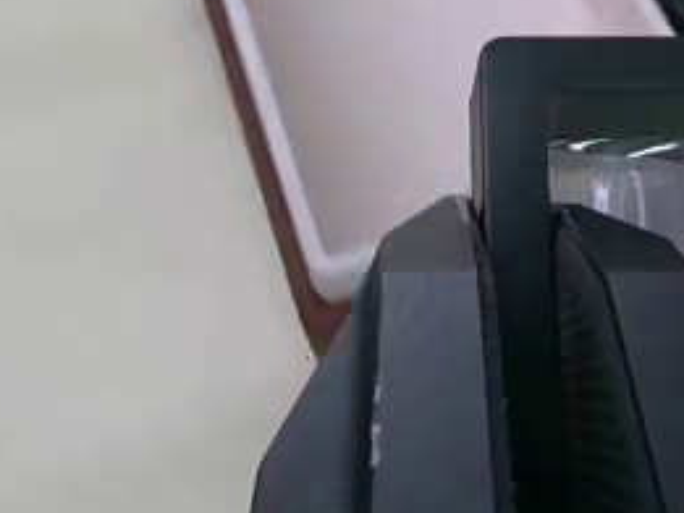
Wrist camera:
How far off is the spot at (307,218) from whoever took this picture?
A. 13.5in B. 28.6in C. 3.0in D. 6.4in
D
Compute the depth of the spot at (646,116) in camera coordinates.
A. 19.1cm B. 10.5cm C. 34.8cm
B
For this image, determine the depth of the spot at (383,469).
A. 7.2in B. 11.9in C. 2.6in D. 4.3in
C
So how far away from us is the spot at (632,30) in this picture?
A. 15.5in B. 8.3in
B
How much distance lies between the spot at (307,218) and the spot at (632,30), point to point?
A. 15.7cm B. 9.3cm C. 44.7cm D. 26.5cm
B
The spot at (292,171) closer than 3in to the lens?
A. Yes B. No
B
